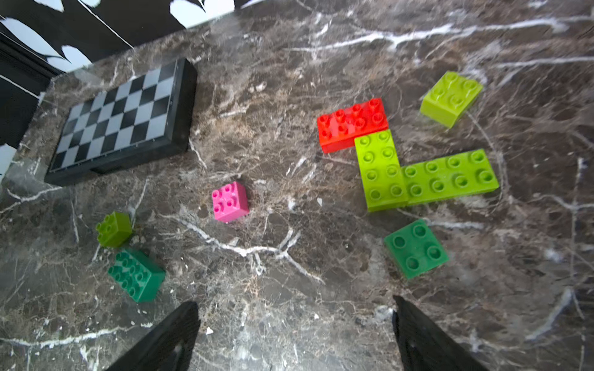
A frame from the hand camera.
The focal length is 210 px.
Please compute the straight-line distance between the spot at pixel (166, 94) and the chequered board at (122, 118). ~8.7 cm
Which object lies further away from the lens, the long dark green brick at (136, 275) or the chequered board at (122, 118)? the chequered board
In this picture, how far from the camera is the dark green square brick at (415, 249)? ~15.4 cm
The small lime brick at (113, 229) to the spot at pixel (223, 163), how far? ~16.4 cm
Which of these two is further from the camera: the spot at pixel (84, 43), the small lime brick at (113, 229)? the spot at pixel (84, 43)
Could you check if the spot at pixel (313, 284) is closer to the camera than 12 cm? no
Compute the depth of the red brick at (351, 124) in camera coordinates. ~20.4 cm
